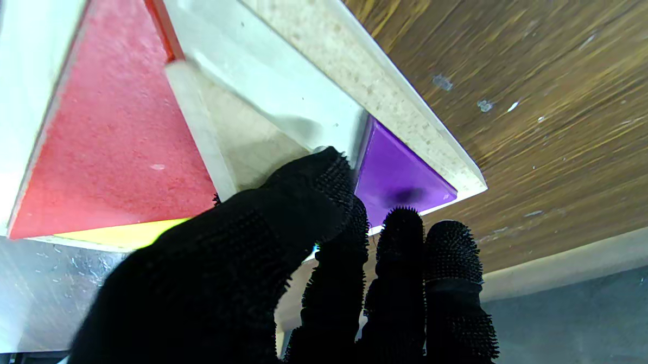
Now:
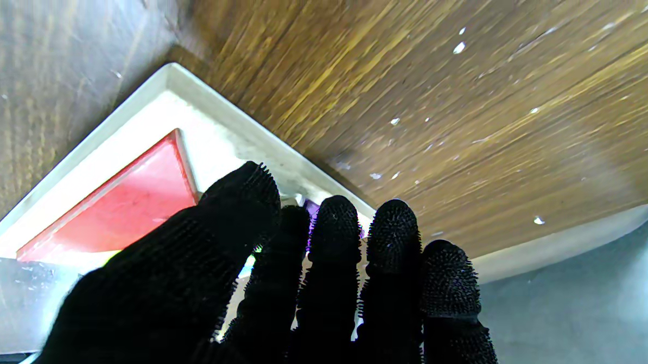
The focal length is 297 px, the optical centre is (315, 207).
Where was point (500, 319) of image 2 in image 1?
[601, 327]
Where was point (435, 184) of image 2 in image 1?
[564, 125]
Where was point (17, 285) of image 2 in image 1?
[39, 275]
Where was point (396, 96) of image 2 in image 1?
out of view
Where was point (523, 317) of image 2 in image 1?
[635, 325]
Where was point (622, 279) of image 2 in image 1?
out of view
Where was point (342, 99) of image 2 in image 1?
out of view
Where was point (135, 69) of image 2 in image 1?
out of view
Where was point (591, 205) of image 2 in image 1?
out of view
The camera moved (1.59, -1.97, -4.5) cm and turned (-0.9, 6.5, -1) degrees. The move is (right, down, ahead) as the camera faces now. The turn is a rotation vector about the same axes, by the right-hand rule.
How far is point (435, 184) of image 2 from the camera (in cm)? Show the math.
Match in image 1: (564, 125)
Lens distortion: small
Without the rotation = (564, 125) rotated by (0.9, -6.5, 1) degrees = (514, 131)
Shift in x = 514 - 435 = 79 px
Pixels from centre = 514 - 315 = 199 px
Depth = (focal length * move right - pixels from centre * move ahead) / shift = (297 * 1.59 - 199 * (-4.5)) / 79 = (472.23 - (-895.5)) / 79 = 1367.73 / 79 = 17.3 cm
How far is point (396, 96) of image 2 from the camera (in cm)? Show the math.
Match in image 1: out of view, so can't triangulate
Estimated depth ~ 10.2 cm
